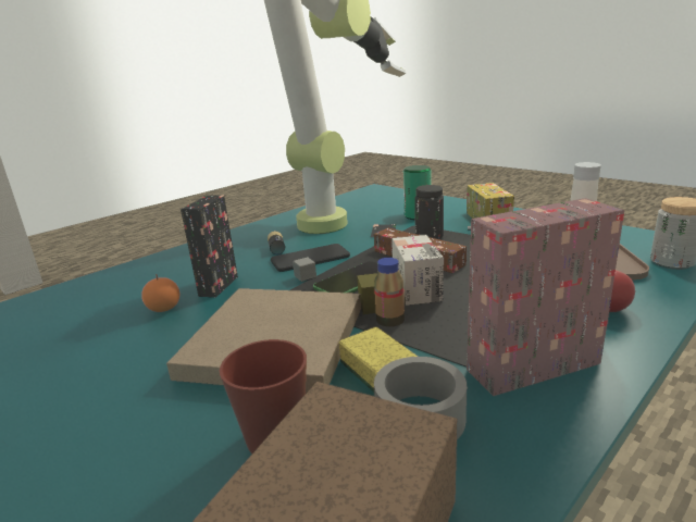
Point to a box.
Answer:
[270, 320]

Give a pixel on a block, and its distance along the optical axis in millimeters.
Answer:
(305, 269), 895 millimeters

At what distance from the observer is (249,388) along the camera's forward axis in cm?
45.7

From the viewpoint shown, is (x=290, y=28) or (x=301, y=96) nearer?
(x=290, y=28)

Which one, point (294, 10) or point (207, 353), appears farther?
point (294, 10)

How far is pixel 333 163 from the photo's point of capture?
1109 millimetres

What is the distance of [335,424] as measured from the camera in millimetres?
409

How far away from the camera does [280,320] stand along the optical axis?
0.71m

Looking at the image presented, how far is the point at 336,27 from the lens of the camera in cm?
105.8

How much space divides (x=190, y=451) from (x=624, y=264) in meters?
0.77

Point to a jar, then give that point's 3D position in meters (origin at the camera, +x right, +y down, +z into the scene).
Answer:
(430, 211), at (0.170, -0.102, 1.015)

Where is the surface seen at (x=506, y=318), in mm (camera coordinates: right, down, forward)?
(173, 62, 536)

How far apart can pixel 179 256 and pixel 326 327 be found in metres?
0.53

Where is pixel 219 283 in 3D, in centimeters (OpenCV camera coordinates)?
(-23.0, 4.0, 87.5)

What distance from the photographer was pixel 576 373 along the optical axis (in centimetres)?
60.1

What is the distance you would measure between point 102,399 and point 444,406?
1.393 ft

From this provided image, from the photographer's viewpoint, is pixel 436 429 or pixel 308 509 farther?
pixel 436 429

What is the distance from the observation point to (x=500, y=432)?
518 millimetres

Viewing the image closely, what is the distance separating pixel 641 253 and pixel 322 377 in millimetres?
687

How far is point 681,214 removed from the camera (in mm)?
813
